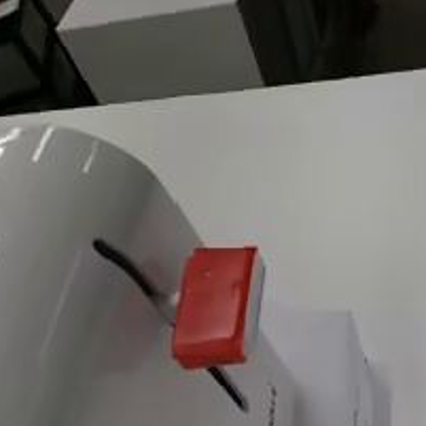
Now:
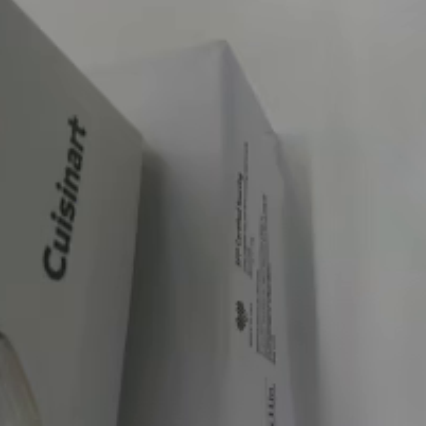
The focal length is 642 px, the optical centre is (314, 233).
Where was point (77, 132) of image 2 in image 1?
[273, 394]
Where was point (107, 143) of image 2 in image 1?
[283, 394]
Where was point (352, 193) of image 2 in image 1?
[422, 418]
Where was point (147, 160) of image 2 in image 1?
[297, 398]
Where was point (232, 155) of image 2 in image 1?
[351, 398]
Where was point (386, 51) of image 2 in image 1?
out of view
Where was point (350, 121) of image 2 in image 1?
[423, 359]
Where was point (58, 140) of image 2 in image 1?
[267, 404]
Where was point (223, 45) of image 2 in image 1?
[348, 315]
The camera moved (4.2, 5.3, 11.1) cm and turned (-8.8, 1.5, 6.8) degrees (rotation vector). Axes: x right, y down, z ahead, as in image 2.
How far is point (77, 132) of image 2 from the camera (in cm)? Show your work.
In image 1: (273, 394)
Lens distortion: small
With the camera's turn undone = (273, 394) rotated by (8.8, -1.5, -6.8) degrees = (271, 297)
Parallax in x = 271 - 77 = 194 px
Pixels from centre = 271 - 314 = -43 px
Depth = (focal length · move right - pixels from centre · move ahead) / parallax = (642 · 4.2 - (-43) · 11.1) / 194 = (2696.4 - (-477.3)) / 194 = 3173.7 / 194 = 16.4 cm
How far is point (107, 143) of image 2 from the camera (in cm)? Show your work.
In image 1: (283, 394)
Lens distortion: small
With the camera's turn undone = (283, 394) rotated by (8.8, -1.5, -6.8) degrees = (280, 296)
Parallax in x = 280 - 107 = 173 px
Pixels from centre = 280 - 314 = -34 px
Depth = (focal length · move right - pixels from centre · move ahead) / parallax = (642 · 4.2 - (-34) · 11.1) / 173 = (2696.4 - (-377.4)) / 173 = 3073.8 / 173 = 17.8 cm
